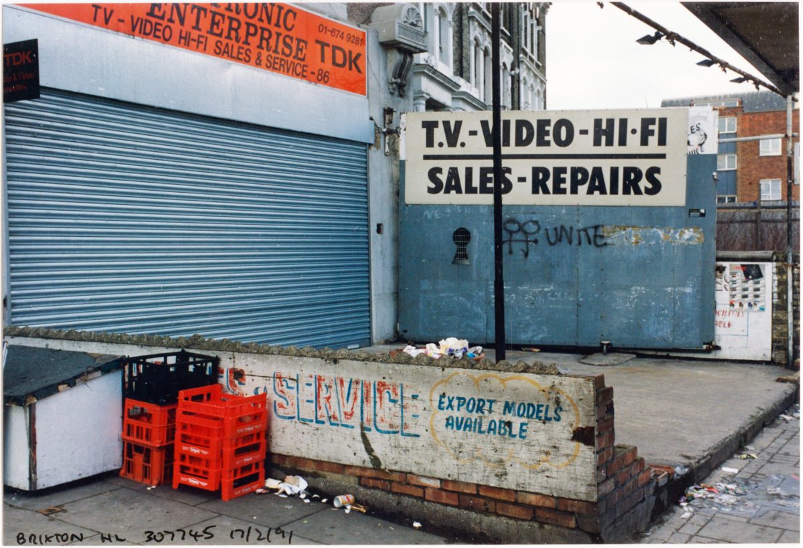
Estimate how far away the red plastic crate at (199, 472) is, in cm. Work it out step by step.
Edge pixels: (172, 472), (221, 472)
Physical size ≈ 36.8 cm
Apparent size = 221 - 172 = 49 px
Focal length ≈ 690 px
Depth = focal length · physical size / apparent size = 690 · 36.8 / 49 = 518.2 cm
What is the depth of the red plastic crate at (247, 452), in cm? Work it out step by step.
Edge pixels: (222, 457), (266, 448)
Physical size ≈ 35.0 cm
Apparent size = √((266 - 222)² + (457 - 448)²) = 45 px
Depth = focal length · physical size / apparent size = 690 · 35.0 / 45 = 536.7 cm
